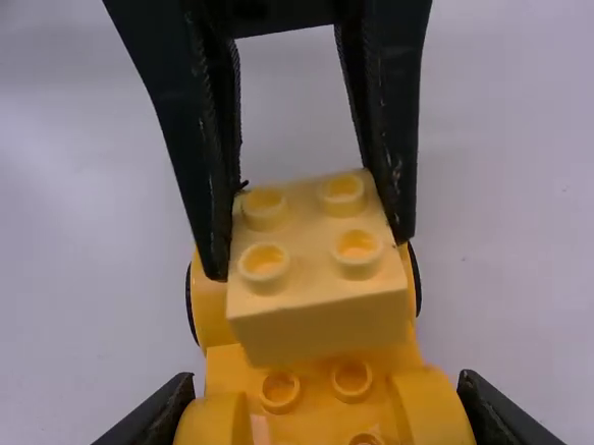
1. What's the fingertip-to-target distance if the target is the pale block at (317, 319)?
Close to 3.0 cm.
